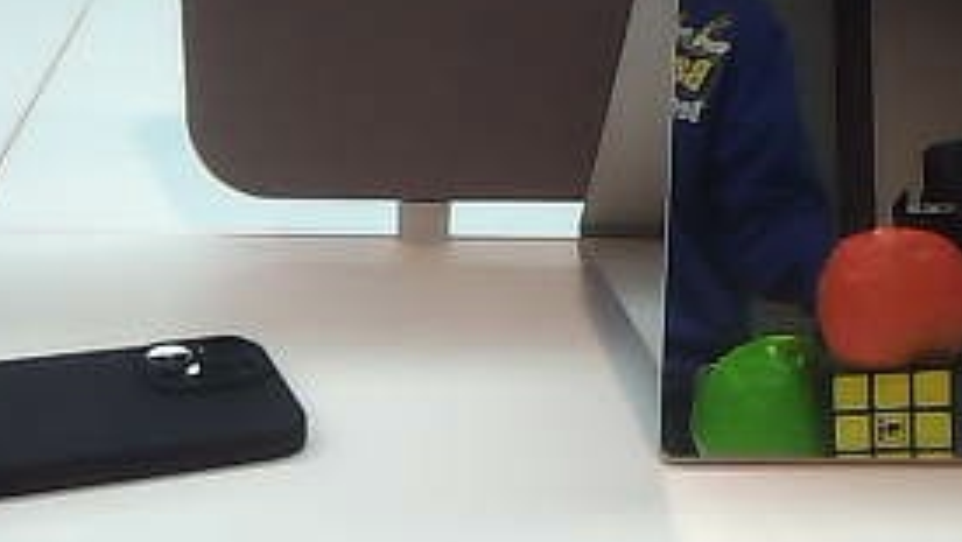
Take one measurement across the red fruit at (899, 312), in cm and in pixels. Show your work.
True span ≈ 4.5 cm
Edges: (899, 229), (899, 365)
Apparent span = 365 - 229 = 136 px
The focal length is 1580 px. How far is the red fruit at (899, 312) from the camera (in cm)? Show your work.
Distance from the camera = focal length × true span / apparent span = 1580 × 4.5 / 136 = 52.3 cm
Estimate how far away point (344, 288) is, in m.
0.651
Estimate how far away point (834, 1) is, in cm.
50.1
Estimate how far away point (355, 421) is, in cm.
54.4
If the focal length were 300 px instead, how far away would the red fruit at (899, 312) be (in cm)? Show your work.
Distance from the camera = focal length × true span / apparent span = 300 × 4.5 / 136 = 9.9 cm
